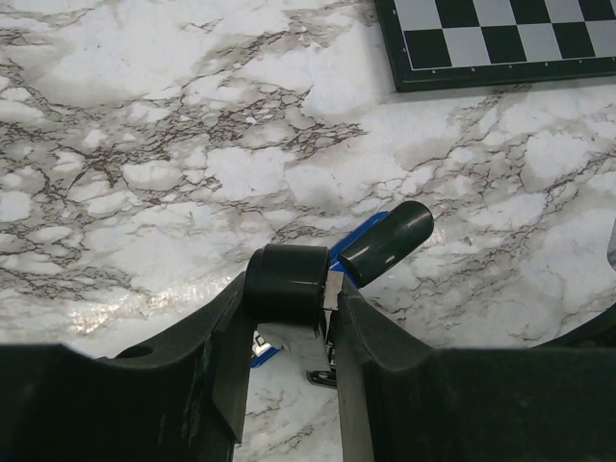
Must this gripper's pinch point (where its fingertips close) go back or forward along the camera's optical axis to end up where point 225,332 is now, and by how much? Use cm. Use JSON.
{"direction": "back", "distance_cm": 5.6}

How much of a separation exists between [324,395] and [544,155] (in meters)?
0.27

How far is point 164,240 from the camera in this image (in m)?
0.26

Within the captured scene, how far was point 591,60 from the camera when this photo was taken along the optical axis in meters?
0.33

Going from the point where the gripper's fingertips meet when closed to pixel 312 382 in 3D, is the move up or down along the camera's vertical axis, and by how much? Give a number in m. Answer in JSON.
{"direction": "down", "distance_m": 0.081}

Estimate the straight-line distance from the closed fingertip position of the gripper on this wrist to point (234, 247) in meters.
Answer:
0.13

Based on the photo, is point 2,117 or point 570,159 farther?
point 570,159

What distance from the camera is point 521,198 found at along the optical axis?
0.31 metres

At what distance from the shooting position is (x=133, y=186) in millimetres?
263

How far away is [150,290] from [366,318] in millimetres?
198

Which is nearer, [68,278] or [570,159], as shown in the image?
[68,278]

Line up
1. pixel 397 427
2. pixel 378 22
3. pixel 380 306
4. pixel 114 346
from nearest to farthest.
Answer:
pixel 397 427, pixel 114 346, pixel 380 306, pixel 378 22

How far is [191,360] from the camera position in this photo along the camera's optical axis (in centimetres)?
6.9

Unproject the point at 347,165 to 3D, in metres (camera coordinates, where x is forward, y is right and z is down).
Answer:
(0.293, 0.029, -0.055)

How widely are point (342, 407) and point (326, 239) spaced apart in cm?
17.6

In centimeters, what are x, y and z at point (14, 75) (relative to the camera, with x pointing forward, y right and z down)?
(26.5, -21.0, -11.3)

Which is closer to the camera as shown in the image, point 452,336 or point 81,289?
point 81,289

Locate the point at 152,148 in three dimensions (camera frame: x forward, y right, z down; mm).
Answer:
(271, -114, -63)

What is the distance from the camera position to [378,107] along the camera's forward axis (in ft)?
1.01

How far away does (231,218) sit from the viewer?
0.887ft

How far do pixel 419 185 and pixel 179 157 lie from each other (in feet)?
0.60

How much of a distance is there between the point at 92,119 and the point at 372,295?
0.24 meters

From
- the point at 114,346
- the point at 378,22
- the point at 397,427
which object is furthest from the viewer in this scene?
the point at 378,22

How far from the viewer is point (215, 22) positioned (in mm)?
298

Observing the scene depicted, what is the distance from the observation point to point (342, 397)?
0.11m

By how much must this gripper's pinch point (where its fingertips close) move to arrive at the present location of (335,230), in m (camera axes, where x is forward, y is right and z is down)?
(0.132, 0.025, -0.023)

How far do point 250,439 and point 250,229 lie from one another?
5.51 inches
